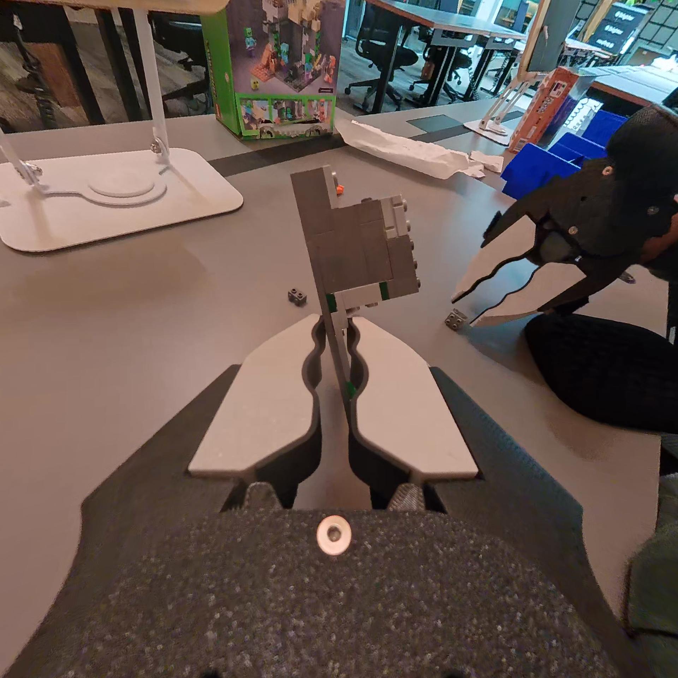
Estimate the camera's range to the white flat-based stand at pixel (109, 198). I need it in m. 0.304 m.
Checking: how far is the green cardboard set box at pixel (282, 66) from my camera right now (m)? 0.432 m.
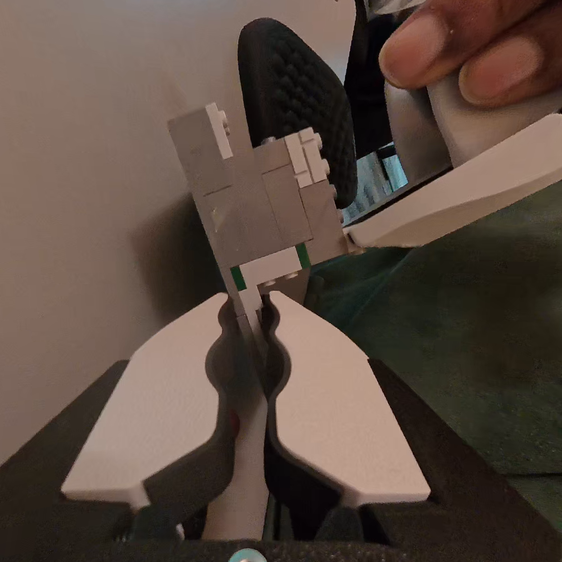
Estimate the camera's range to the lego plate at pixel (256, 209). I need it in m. 0.118 m.
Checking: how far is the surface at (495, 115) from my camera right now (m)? 0.105 m.
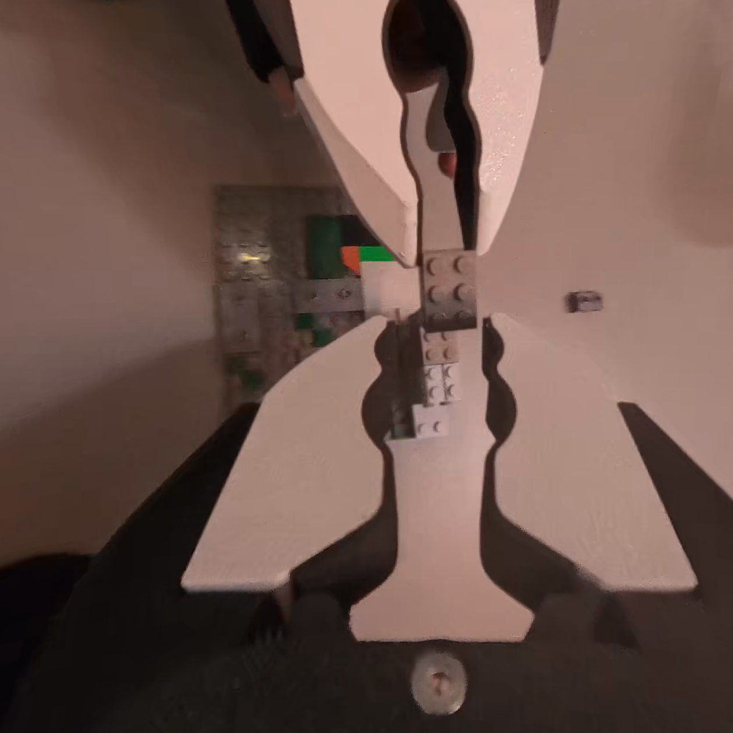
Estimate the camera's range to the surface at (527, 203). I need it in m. 0.257 m.
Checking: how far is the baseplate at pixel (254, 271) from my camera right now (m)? 0.231 m.
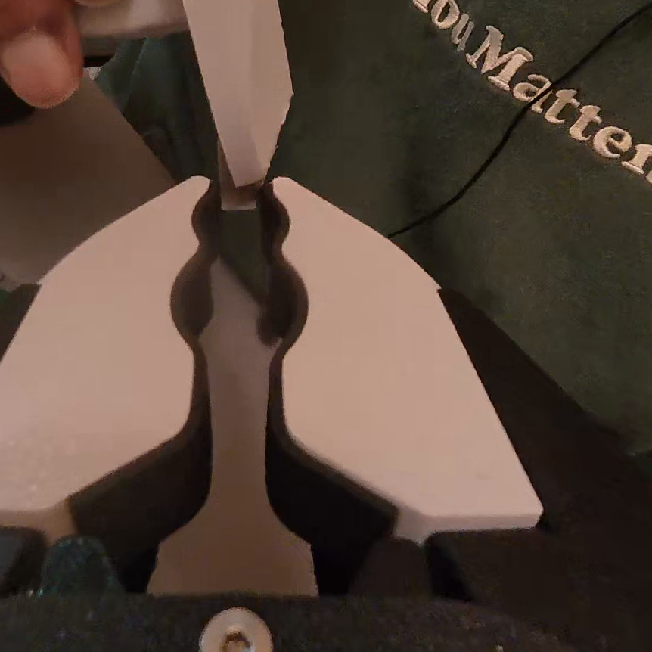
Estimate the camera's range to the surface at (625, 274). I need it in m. 0.252 m.
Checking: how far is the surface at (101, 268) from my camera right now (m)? 0.093 m.
